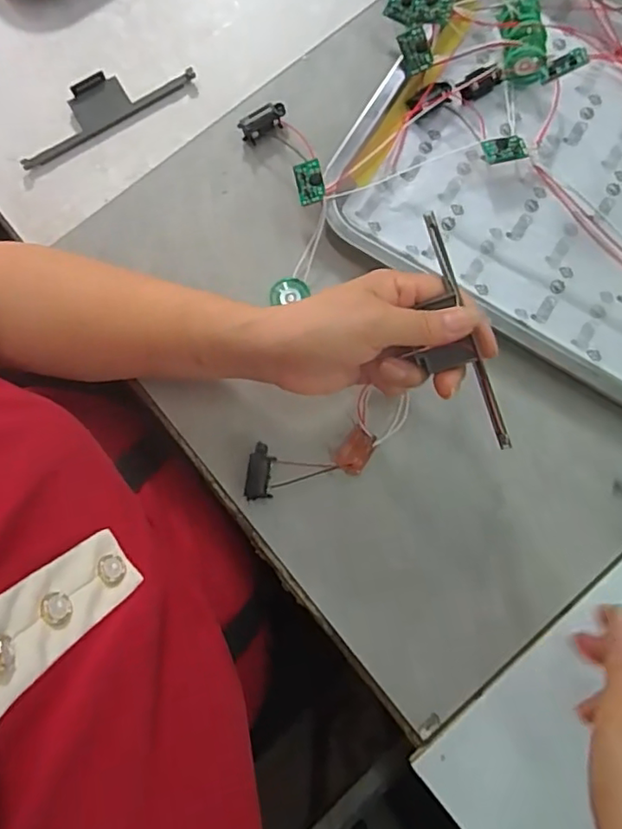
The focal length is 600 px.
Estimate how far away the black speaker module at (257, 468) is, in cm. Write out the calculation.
Opposite edges: (262, 442), (255, 501)
Physical size ≈ 3.8 cm
Size in pixels = sqrt((262 - 255)^2 + (501 - 442)^2) = 59 px
Depth = focal length * physical size / size in pixels = 600 * 3.8 / 59 = 38.6 cm
